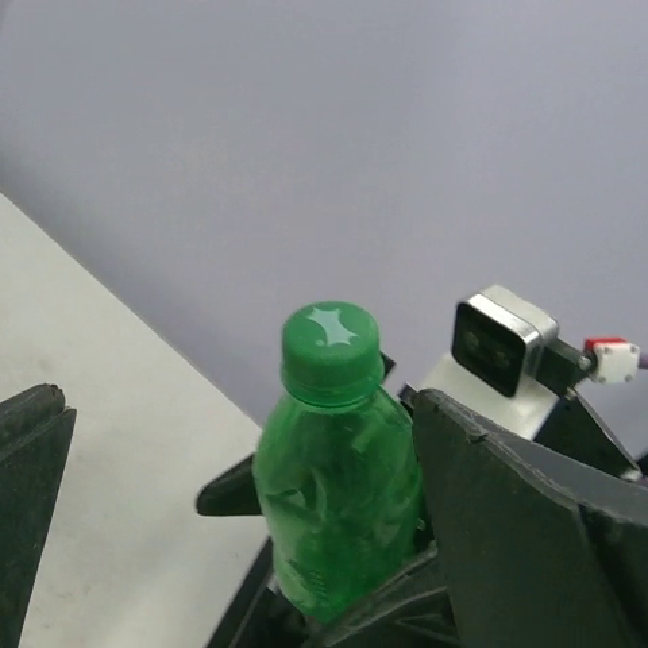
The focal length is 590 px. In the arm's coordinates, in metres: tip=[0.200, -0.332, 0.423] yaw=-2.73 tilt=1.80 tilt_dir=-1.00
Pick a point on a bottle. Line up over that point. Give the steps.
Bottle: at (334, 459)
Where the gripper would land: below the picture
Offset right in the picture ≈ 0.048 m
Offset up in the picture ≈ 0.018 m
Picture right, in the arm's axes = (cos(yaw), sin(yaw)) = (cos(-2.73), sin(-2.73)) = (-0.916, -0.400)
Picture up, in the arm's axes = (-sin(yaw), cos(yaw)) = (0.400, -0.916)
Move = offset right × picture right + offset up × picture up = 0.048 × (-0.916, -0.400) + 0.018 × (0.400, -0.916) = (-0.037, -0.036) m
Goal = tip + move = (0.200, -0.332) + (-0.037, -0.036) = (0.163, -0.368) m
Length of the move = √((-0.037)² + (-0.036)²) = 0.052 m
Lined up before the move (within 0.02 m)? 0.052 ≥ 0.02, so no
